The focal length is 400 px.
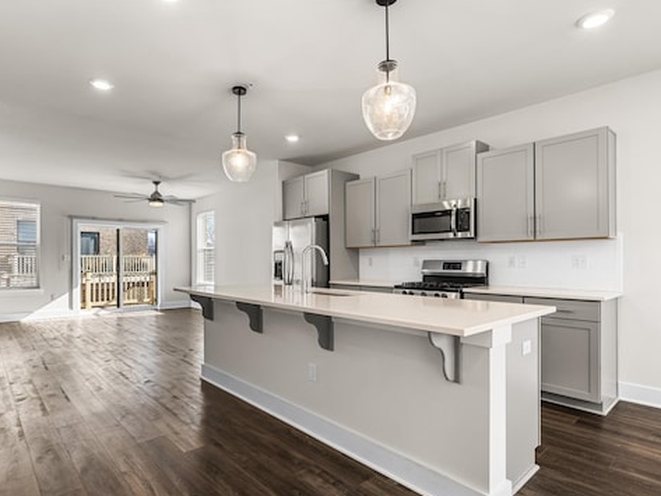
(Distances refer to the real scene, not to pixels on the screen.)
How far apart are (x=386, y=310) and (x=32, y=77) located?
3389 millimetres

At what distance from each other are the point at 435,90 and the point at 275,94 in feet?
4.57

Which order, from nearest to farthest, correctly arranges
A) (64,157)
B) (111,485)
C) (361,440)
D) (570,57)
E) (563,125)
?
(111,485) < (361,440) < (570,57) < (563,125) < (64,157)

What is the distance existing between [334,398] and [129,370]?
8.42 ft

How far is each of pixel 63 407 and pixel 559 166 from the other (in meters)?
4.42

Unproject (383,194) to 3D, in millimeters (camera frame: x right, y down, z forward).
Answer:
(625, -631, 4885)

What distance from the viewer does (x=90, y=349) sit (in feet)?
15.7

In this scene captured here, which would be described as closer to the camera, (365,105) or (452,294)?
(365,105)

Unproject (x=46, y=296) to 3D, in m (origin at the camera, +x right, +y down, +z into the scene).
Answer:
(-5.48, 0.95, 7.30)

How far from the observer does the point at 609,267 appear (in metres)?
3.48

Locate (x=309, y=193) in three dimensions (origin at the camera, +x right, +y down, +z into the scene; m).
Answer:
(-0.30, -0.74, 5.46)

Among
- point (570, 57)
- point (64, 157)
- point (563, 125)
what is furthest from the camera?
point (64, 157)

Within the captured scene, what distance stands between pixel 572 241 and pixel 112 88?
4209 millimetres

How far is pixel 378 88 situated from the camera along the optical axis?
221cm

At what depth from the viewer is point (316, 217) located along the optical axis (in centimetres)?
533

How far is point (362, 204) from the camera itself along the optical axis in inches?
201

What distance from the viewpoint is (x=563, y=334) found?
3159 millimetres

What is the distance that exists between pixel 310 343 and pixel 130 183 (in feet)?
20.6

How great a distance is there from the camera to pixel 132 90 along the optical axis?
342 cm

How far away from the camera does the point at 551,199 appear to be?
11.5 feet

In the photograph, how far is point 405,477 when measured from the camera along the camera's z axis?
6.55 feet

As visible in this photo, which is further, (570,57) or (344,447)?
(570,57)

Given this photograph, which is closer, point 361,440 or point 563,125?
point 361,440
